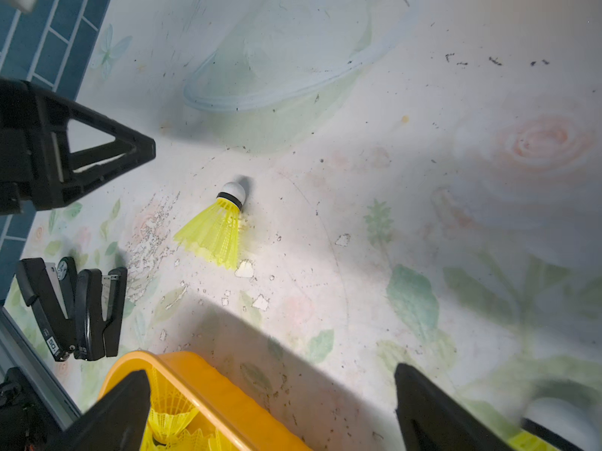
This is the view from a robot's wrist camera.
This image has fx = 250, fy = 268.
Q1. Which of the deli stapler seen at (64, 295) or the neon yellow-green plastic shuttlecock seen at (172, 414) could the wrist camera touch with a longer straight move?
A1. the deli stapler

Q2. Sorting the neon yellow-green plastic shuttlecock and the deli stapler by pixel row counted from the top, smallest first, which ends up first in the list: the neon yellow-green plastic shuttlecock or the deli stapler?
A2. the deli stapler

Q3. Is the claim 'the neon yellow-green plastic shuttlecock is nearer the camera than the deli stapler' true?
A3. yes

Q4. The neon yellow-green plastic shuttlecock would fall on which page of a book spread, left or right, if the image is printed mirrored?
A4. right

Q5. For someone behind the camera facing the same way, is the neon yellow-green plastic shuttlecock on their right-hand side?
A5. no

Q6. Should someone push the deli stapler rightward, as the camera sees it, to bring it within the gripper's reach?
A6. yes

